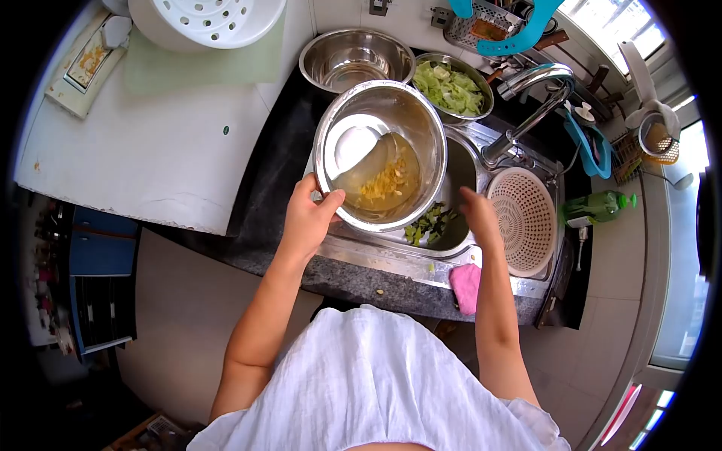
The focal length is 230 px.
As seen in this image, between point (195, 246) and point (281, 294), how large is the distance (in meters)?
0.384

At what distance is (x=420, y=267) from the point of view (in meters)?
0.492

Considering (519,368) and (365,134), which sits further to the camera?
(365,134)

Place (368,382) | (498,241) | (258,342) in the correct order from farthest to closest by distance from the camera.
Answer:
(498,241) → (258,342) → (368,382)

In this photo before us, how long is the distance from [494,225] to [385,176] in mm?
233

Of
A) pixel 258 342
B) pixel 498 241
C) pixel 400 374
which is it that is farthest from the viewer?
pixel 498 241

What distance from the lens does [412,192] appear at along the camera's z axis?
0.432m

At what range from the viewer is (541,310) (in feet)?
1.616

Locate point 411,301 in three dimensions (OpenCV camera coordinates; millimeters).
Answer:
(104, 173, 491)

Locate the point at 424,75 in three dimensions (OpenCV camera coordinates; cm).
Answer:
(16.0, -40.0, 51.1)

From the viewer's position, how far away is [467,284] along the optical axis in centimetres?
49.2

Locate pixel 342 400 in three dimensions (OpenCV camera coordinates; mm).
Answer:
(-22, 176, 182)

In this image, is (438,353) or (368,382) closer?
(368,382)

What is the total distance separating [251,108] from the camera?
386 millimetres

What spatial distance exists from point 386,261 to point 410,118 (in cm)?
29.6

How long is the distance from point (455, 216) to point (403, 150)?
1.071 feet

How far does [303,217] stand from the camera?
0.273 meters

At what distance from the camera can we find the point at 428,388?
0.665 ft

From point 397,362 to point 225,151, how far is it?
444 millimetres

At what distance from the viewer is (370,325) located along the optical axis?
0.340 metres

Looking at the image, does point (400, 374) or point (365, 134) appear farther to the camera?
point (365, 134)

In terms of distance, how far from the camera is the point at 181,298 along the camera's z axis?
5.697 ft

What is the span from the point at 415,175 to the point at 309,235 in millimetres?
253
